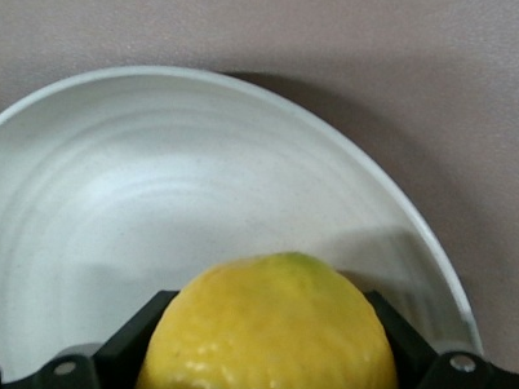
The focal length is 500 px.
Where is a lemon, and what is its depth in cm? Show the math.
Pixel: (270, 341)
Edges: (150, 340), (386, 340)
Size in the image = 386 - 150 = 236 px
Real size ≈ 5.6 cm
Depth = focal length · real size / size in the image = 500 · 5.6 / 236 = 11.9 cm
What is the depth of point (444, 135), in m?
0.156
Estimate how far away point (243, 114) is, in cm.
15.4
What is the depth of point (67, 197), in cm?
17.9
